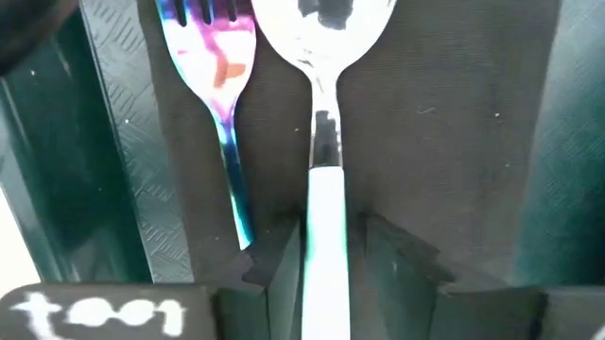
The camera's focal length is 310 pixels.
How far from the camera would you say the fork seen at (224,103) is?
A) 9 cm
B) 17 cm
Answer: A
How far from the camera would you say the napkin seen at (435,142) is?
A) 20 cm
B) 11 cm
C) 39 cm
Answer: B
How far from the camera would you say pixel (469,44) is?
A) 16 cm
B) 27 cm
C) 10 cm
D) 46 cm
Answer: C
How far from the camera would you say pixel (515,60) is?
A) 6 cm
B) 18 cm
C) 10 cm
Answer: C
